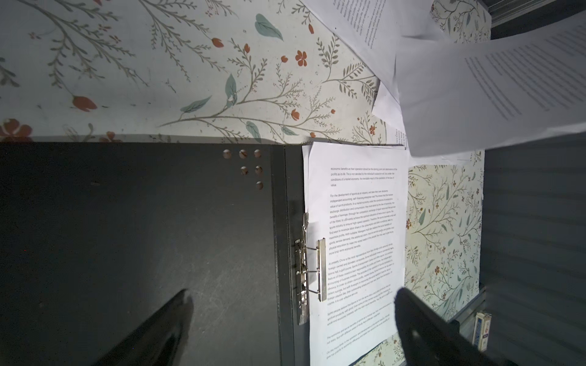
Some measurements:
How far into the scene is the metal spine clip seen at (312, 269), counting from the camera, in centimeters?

Approximately 25.1 centimeters.

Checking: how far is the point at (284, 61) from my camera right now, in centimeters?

Roughly 22.3 centimeters from the viewpoint.

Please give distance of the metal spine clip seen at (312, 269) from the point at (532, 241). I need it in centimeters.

It's about 66.3 centimeters.

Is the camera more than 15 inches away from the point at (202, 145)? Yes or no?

no

